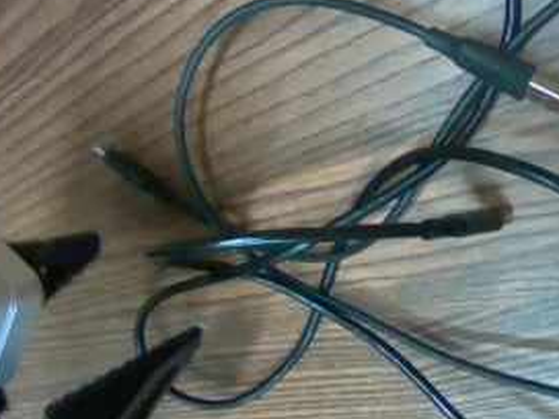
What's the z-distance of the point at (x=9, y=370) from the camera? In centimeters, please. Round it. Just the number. 21
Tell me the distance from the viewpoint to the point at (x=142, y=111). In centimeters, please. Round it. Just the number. 31
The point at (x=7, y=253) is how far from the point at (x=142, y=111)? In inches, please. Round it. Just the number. 5
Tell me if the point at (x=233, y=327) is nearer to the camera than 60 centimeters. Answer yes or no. yes
